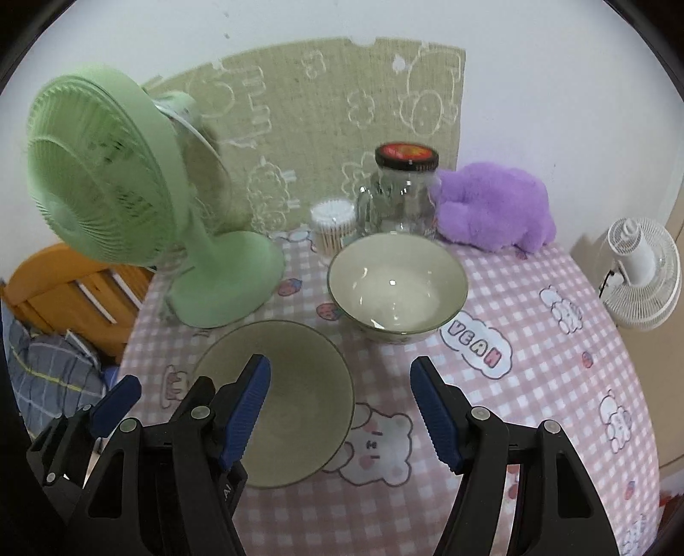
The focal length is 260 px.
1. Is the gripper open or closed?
The gripper is open.
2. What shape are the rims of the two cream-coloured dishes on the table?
Round
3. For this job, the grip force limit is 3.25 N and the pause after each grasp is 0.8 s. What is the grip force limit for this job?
3.25 N
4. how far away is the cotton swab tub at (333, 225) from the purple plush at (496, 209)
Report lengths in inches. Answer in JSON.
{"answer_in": 8.8}
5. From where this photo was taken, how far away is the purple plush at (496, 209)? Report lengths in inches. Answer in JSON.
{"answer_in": 11.8}
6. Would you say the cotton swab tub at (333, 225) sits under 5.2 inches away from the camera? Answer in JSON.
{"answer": false}
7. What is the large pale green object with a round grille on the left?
A fan
